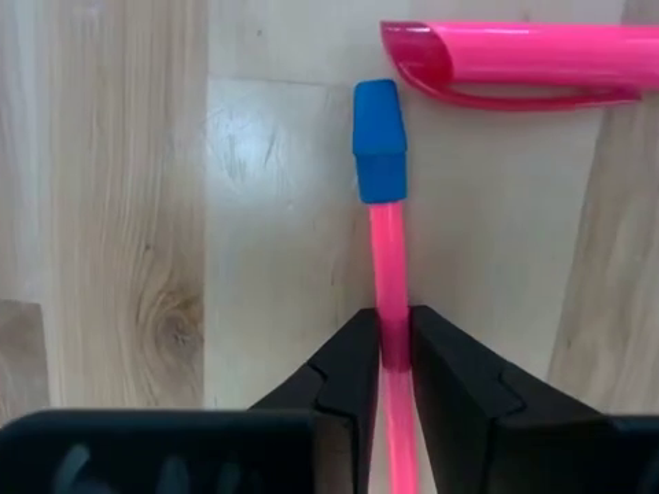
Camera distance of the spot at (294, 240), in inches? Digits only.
3.9
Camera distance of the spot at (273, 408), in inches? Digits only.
2.4
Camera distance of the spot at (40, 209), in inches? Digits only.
4.2
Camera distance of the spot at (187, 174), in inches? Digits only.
3.9
